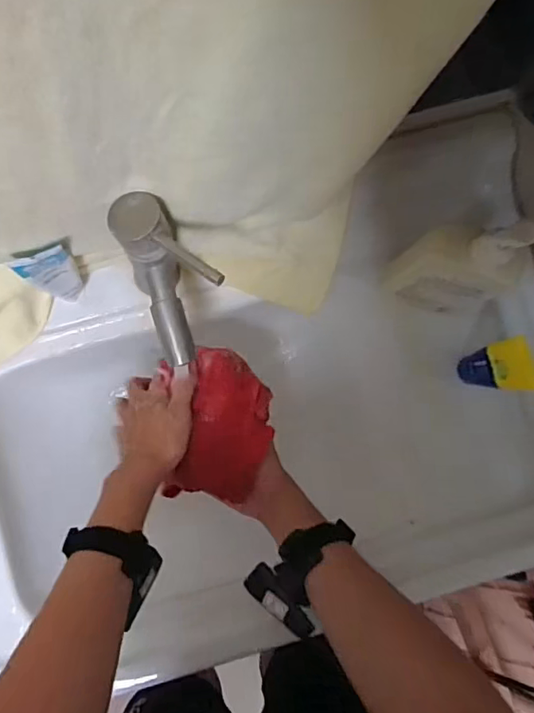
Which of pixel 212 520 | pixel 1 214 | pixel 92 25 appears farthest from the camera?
pixel 212 520

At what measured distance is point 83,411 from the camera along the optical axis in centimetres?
63.5

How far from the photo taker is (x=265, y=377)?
66.3cm

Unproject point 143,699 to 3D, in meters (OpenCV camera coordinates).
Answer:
(-0.169, 0.461, 0.711)

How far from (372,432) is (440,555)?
0.141 m

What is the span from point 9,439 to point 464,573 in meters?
0.515

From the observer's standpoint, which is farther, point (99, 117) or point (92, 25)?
point (99, 117)

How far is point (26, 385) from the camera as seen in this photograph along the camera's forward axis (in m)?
0.600

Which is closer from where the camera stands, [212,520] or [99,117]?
[99,117]

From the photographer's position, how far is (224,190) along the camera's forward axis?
42.7 cm

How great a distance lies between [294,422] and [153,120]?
0.412m

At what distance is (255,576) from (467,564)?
0.238 metres

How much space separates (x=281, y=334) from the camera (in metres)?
0.652

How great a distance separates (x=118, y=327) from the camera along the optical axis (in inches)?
23.35

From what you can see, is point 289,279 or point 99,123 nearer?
point 99,123

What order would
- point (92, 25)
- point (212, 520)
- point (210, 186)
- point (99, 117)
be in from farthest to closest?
point (212, 520) → point (210, 186) → point (99, 117) → point (92, 25)

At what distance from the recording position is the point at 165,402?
51.0 cm

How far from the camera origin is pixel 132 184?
16.26 inches

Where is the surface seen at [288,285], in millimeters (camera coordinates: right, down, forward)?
(22, -83, 634)

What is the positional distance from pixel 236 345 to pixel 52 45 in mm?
462

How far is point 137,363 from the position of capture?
2.171ft

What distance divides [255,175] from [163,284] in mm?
130

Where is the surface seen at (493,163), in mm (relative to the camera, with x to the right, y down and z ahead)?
(238, -207, 603)
